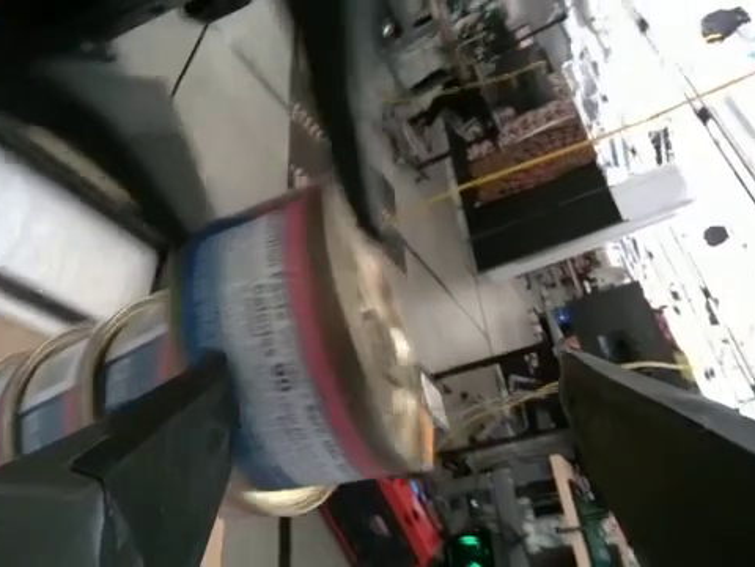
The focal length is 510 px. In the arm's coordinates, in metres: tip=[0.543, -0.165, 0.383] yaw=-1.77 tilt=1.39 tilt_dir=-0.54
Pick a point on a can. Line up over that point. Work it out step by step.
Can: pixel (282, 298)
Going straight down, the gripper lands at: (370, 387)
Gap right in the image ≈ -0.023 m
Gap up in the image ≈ 0.012 m
Image right, in the arm's axes = (cos(yaw), sin(yaw)) = (cos(-1.77), sin(-1.77)) = (-0.198, -0.980)
Image up, in the arm's axes = (-sin(yaw), cos(yaw)) = (0.980, -0.198)
Move = gap right × image right + gap up × image up = -0.023 × (-0.198, -0.980) + 0.012 × (0.980, -0.198) = (0.016, 0.020) m
Target = tip + move = (0.543, -0.165) + (0.016, 0.020) = (0.559, -0.145) m
Distance to move = √(0.016² + 0.020²) = 0.026 m
Already lined up (within 0.02 m)? 0.026 ≥ 0.02, so no
